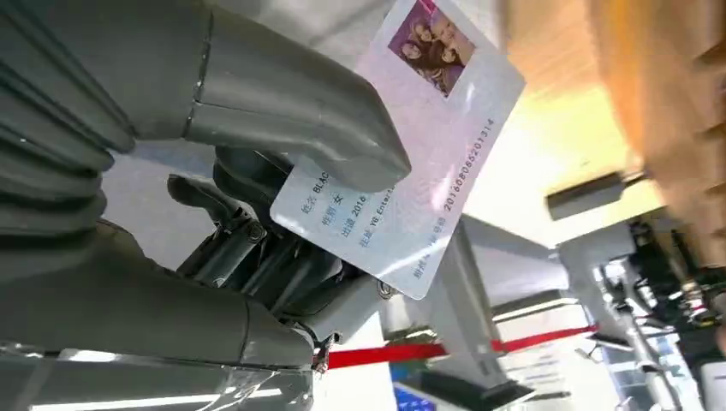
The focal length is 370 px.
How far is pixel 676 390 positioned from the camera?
1.561 m

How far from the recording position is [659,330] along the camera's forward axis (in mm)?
1647

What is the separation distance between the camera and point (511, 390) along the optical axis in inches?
48.76

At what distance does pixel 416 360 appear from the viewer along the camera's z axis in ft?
4.237

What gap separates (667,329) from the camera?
5.290 feet

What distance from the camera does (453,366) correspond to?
1269 mm

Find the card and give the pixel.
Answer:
[437,141]

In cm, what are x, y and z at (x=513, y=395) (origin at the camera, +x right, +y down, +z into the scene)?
(49.1, 61.5, 120.9)

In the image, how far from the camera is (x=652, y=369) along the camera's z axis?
164.0 centimetres

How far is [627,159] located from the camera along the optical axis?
338 millimetres
